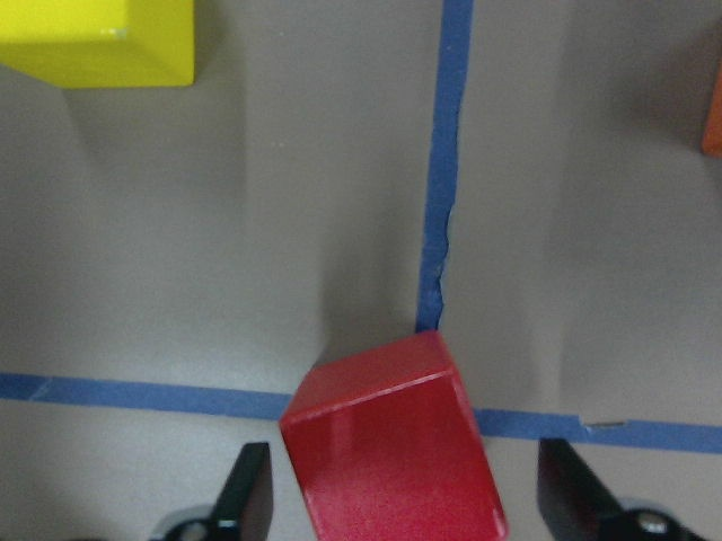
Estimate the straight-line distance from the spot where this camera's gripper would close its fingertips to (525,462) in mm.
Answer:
52

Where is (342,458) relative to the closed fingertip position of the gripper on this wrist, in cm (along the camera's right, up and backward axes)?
(-1.7, 0.9, 2.3)

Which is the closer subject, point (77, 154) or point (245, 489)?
point (245, 489)

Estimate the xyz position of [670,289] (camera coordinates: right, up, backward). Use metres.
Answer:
(0.103, -0.006, -0.176)

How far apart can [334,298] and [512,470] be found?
3.44 inches

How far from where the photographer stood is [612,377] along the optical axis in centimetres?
18.0

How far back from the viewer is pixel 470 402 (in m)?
0.183

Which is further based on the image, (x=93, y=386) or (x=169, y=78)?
(x=93, y=386)

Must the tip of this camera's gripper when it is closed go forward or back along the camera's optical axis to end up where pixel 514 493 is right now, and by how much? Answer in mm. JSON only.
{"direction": "forward", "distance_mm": 25}

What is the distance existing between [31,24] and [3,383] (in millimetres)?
130

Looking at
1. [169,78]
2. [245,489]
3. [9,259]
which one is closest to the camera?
[245,489]

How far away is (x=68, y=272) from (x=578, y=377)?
18.3 centimetres

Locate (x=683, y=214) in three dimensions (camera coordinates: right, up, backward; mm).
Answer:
(106, 19, -174)

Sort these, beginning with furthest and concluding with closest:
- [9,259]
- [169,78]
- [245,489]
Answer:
[9,259], [169,78], [245,489]

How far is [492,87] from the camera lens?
0.570 ft

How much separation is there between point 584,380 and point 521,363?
2.2cm

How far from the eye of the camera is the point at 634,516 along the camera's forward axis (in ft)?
0.347

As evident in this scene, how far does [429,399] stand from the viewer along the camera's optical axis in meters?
0.134

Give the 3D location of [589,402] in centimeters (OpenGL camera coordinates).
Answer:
(7.8, -4.6, -18.1)

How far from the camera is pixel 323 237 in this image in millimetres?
181

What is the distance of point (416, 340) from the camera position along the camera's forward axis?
0.563 ft

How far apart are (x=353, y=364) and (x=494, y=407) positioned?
5.4 centimetres

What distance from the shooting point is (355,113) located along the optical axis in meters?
0.177

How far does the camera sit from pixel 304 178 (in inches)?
7.07

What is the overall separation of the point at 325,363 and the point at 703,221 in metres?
0.136

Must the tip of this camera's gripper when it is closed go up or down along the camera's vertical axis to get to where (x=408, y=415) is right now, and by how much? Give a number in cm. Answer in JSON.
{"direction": "up", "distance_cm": 2.0}

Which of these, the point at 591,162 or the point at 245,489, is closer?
the point at 245,489
